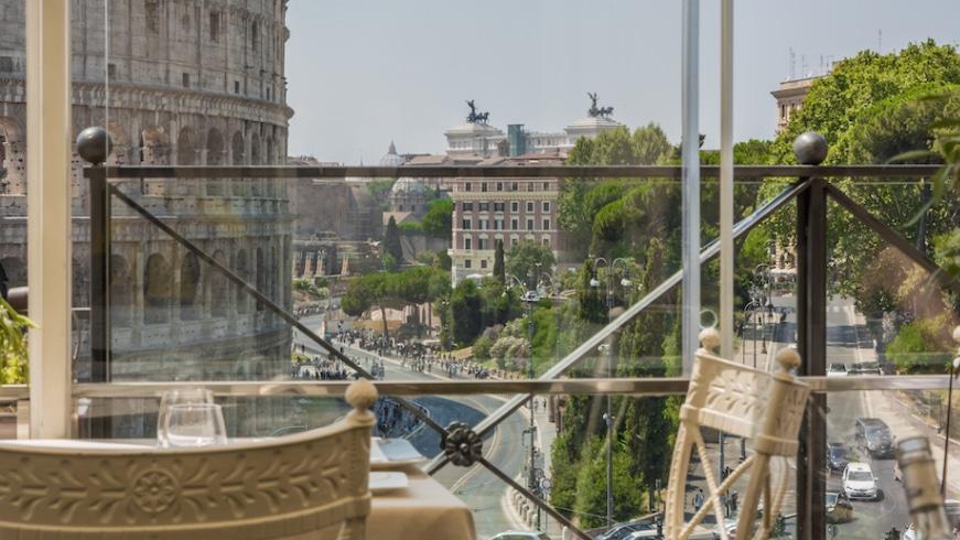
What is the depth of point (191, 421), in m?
2.240
